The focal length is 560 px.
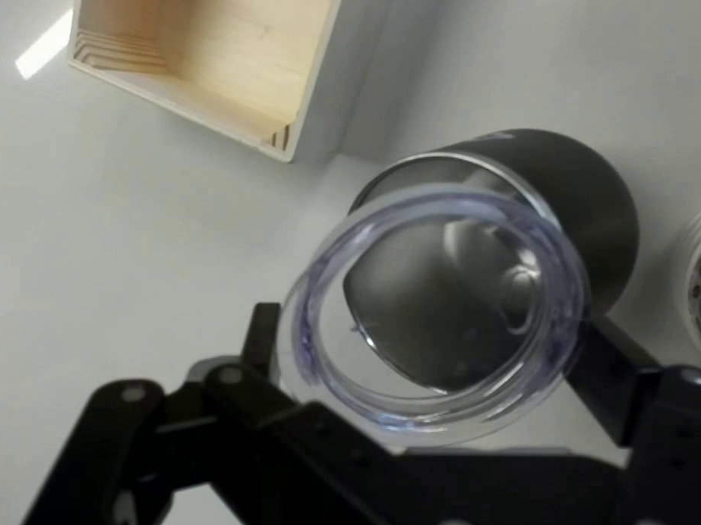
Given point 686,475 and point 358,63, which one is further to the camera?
point 358,63

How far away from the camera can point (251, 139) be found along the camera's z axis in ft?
0.818

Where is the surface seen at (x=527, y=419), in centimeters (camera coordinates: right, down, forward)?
(9.6, 8.7, 31.3)

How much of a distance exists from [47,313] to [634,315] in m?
0.395

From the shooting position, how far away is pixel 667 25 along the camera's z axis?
0.241 meters

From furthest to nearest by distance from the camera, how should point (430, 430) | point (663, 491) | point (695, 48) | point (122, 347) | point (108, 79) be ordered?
point (122, 347)
point (108, 79)
point (695, 48)
point (430, 430)
point (663, 491)

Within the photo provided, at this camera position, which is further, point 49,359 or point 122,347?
point 49,359

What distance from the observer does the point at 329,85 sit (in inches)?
9.80

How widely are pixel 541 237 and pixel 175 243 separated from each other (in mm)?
266

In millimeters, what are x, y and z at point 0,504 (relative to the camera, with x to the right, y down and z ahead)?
(-335, 232, 514)

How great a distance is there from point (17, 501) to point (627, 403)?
0.560 m

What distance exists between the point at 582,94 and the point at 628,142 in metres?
0.029

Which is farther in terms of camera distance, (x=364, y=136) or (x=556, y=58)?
(x=364, y=136)

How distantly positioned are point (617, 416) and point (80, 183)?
352 millimetres

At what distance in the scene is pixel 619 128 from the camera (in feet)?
0.844

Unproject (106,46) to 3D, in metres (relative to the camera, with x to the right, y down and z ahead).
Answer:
(-0.125, -0.111, 0.279)

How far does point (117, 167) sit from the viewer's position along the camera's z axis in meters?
0.356

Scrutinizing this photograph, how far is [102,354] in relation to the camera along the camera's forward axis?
408 mm

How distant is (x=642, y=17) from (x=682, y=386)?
0.618ft

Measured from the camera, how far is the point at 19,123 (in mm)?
373

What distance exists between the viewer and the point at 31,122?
1.210 feet

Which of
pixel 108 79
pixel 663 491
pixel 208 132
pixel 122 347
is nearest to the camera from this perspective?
pixel 663 491

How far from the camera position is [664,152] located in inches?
10.02
